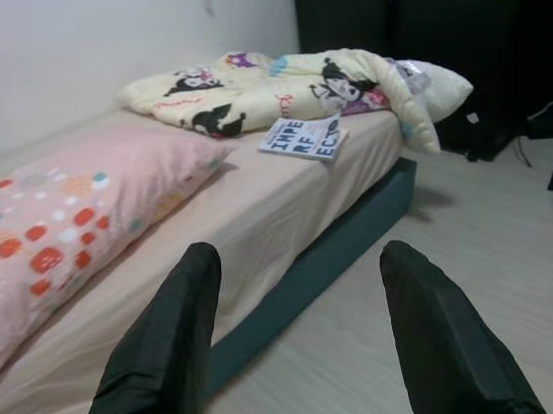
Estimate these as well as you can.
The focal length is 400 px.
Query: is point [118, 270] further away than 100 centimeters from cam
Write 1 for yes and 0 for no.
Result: 0
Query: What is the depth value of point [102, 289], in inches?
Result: Estimated at 27.7 inches.
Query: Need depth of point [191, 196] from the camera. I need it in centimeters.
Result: 90.8 centimeters from the camera.
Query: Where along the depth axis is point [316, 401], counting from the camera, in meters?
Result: Point [316, 401] sits about 0.936 meters away.
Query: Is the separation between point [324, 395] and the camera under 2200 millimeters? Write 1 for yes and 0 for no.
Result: 1
